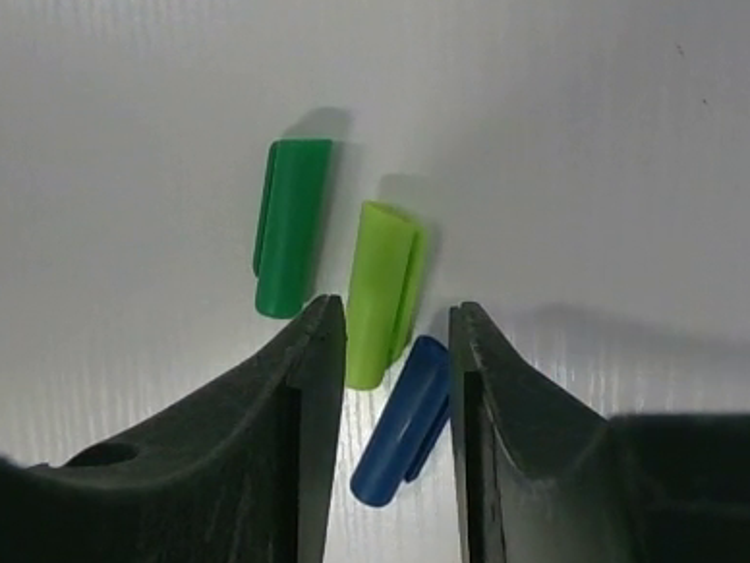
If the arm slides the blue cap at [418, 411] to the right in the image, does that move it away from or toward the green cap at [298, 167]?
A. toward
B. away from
B. away from

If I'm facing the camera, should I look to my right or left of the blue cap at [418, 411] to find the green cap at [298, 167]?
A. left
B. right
B. right

